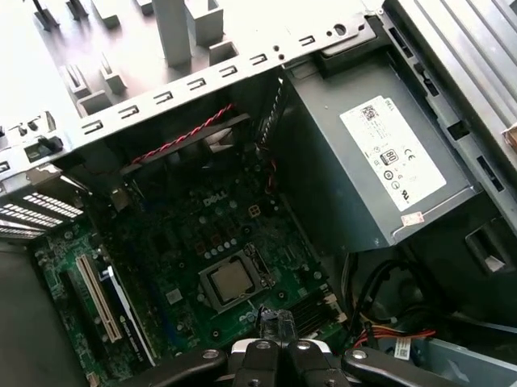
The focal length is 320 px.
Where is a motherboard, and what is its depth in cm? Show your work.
Pixel: (166, 276)
Endpoints: (55, 302), (308, 242)
Apparent size = √((308 - 55)² + (302 - 242)²) = 260 px
True size ≈ 25.3 cm
Depth = focal length × true size / apparent size = 320 × 25.3 / 260 = 31.1 cm
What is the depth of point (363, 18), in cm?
22.6
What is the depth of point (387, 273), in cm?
35.5
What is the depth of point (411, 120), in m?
0.228
